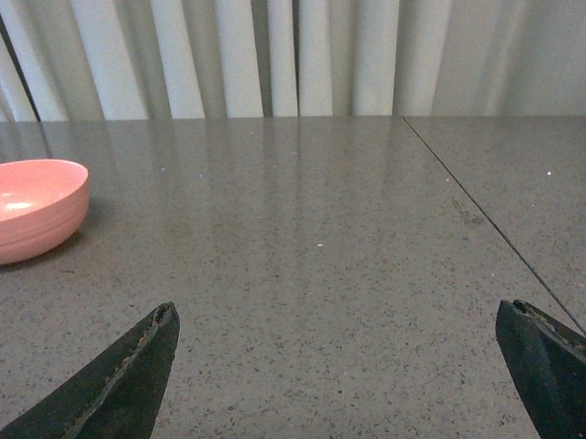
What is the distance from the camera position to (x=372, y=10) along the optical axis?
634mm

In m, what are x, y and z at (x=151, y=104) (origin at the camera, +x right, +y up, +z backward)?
(-0.266, 0.218, -0.740)

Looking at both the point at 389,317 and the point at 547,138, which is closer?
the point at 389,317

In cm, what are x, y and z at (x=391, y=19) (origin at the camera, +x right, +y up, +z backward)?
(15.9, 32.4, -63.2)

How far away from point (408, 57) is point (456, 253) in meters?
0.47

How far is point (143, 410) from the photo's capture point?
81mm

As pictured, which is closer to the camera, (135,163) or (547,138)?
(135,163)

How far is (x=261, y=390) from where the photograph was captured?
22.6 centimetres

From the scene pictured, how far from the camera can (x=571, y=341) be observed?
7.8cm

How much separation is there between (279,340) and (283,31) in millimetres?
536

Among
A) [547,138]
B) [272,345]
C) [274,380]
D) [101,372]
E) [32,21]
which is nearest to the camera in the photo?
[101,372]

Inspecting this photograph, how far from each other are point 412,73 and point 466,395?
602 mm

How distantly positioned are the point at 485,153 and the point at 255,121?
373 mm

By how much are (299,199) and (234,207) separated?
7.2 cm

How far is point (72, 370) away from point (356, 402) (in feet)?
0.57

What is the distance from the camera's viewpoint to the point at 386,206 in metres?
0.42

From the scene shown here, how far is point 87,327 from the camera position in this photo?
0.27 metres

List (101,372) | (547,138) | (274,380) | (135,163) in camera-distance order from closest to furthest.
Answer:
(101,372), (274,380), (135,163), (547,138)

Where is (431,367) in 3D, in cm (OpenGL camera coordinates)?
(8.4, -9.0, -23.6)

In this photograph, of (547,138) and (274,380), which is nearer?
(274,380)

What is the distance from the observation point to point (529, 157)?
52.7cm

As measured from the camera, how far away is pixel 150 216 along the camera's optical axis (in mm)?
409

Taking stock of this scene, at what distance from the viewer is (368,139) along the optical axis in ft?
1.99
